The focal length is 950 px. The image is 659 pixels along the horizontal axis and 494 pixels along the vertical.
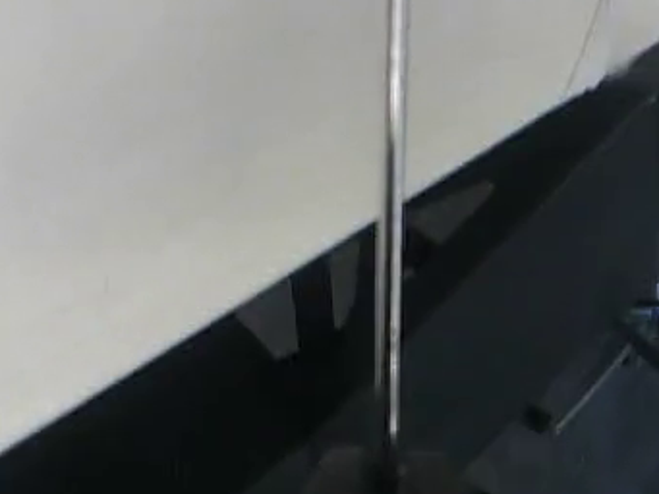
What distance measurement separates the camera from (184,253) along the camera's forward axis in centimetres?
22.0

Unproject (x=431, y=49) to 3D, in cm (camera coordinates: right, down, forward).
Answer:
(2.8, -5.5, 26.2)

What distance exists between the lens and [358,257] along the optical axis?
397 mm

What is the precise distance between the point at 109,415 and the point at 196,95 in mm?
203

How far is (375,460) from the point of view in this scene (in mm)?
109

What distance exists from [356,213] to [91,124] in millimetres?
89

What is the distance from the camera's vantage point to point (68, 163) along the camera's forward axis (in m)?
0.190

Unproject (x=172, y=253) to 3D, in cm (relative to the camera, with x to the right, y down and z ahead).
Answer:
(-3.5, 0.2, 21.7)

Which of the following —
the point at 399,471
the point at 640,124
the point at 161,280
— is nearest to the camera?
the point at 399,471

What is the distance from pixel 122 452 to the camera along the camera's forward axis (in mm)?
364

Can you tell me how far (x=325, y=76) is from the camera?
235mm

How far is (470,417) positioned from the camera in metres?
0.419

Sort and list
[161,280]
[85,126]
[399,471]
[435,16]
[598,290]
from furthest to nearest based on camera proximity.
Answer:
[598,290] → [435,16] → [161,280] → [85,126] → [399,471]

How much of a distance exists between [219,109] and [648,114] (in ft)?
0.601

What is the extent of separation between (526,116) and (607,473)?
2.527 m

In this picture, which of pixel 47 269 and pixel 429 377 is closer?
pixel 47 269

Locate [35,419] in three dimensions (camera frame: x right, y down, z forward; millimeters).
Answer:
(-62, 36, 204)

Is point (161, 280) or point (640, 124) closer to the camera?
point (161, 280)

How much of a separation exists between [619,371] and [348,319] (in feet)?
7.214

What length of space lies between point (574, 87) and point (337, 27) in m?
0.122

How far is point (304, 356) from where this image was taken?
43.3cm

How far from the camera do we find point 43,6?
177 mm

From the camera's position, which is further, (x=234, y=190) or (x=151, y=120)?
(x=234, y=190)
